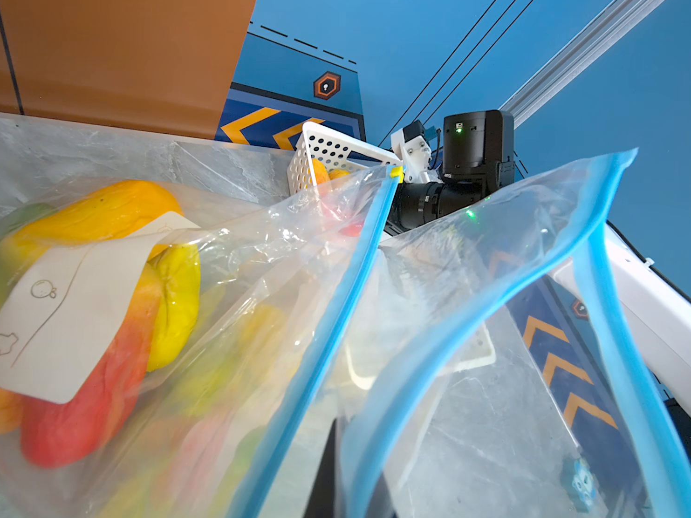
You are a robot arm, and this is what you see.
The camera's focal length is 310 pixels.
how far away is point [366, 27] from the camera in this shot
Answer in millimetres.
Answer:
413 millimetres.
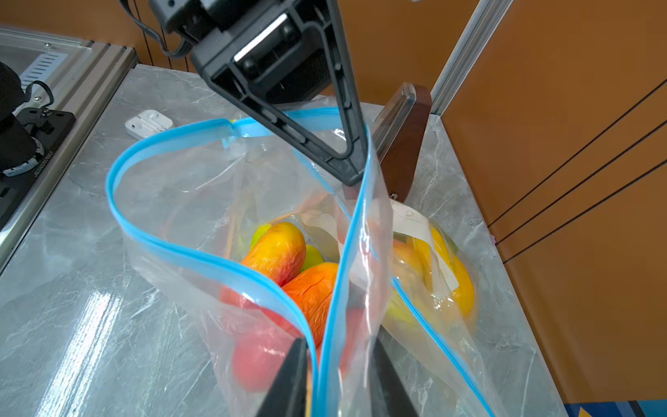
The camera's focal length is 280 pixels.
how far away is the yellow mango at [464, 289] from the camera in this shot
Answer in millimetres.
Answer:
341 millimetres.
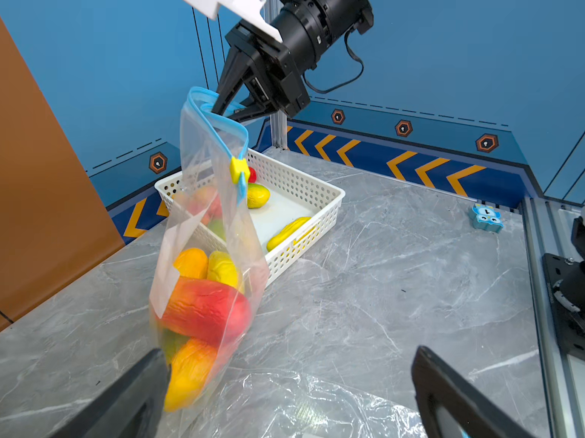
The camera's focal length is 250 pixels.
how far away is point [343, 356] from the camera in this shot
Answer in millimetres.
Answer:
359 millimetres.
